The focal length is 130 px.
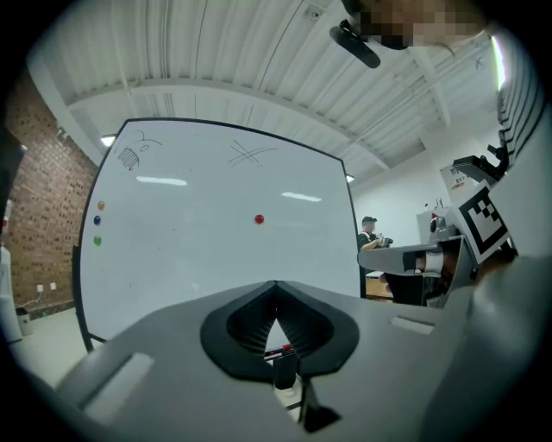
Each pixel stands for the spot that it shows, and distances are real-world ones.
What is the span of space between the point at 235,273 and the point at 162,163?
458 mm

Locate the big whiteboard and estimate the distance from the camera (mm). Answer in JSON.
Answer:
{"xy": [216, 249], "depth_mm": 372}

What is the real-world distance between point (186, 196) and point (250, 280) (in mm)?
343

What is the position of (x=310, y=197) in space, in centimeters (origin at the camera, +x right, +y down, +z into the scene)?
(15.5, -10.4, 57.2)

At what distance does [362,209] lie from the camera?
10.581 ft

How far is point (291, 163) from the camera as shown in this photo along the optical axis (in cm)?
57.9

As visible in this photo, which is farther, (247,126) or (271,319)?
(247,126)

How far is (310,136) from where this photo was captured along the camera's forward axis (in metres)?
2.041

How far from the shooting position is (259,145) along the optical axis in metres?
0.530

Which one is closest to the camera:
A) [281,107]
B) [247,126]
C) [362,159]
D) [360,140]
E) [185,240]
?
[185,240]

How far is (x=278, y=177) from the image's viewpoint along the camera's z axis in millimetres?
527

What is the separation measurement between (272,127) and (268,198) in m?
1.963

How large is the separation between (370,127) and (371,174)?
1686 millimetres

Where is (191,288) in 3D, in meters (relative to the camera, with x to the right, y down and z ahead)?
(-0.250, 0.200, 0.314)

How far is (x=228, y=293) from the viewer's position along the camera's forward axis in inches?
3.25

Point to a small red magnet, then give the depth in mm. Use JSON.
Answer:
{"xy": [259, 220], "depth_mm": 451}

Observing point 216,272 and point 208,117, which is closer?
point 216,272

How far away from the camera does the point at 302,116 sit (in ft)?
5.001

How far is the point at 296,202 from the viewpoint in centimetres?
53.2
